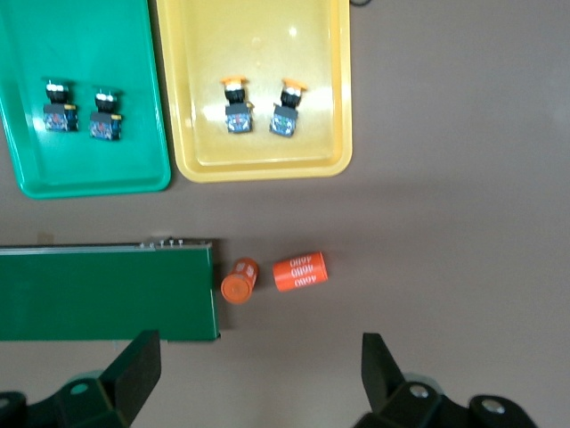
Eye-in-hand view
1. Would moving the gripper 69 centimetres in its pointing direction leave it still before the orange cylinder at 304,271?
No
2. Tell me which way, left or right, the TCP should go for the orange cylinder at 304,271.
Right
